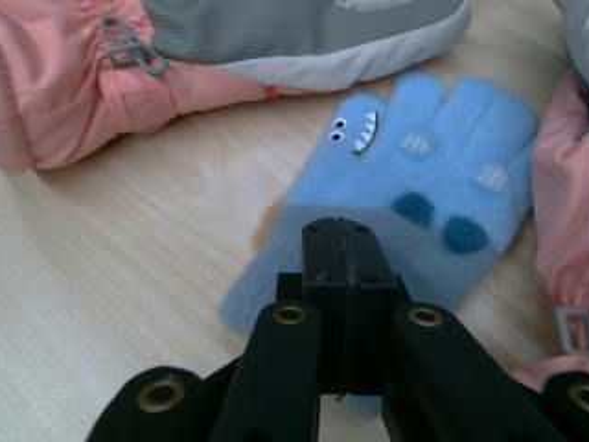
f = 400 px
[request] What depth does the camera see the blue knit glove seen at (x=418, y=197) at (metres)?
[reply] Depth: 0.136 metres.
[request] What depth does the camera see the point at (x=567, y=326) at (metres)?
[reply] Depth: 0.097 metres.
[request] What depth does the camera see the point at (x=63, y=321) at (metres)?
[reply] Depth: 0.131 metres.
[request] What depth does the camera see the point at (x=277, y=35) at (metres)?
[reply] Depth: 0.145 metres.
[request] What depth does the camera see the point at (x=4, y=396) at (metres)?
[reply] Depth: 0.122 metres.
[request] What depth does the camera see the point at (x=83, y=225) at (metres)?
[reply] Depth: 0.147 metres.
